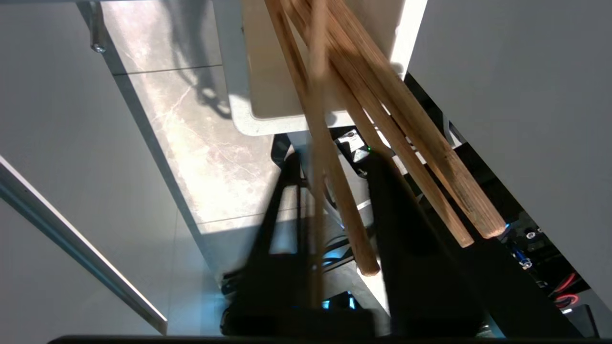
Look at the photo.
### The point at (607, 271) vs the point at (65, 271), which is nearer the lens?
Out of the point at (607, 271) and the point at (65, 271), closest to the camera is the point at (607, 271).

### Tell me how far into the scene the point at (190, 262) sits, measured from the camera.
The point at (190, 262) is at a depth of 942 millimeters.

### Could you tell me how far apart the point at (607, 271) and the point at (65, 271) really are?
The Euclidean distance from the point at (607, 271) to the point at (65, 271) measures 495 millimeters.

### Need depth of the point at (205, 74) from the camera.
The point at (205, 74) is at a depth of 744 millimeters.

### I want the one farther from the camera, the point at (155, 26) or the point at (55, 16).
Given the point at (155, 26) and the point at (55, 16), the farther one from the lens is the point at (155, 26).

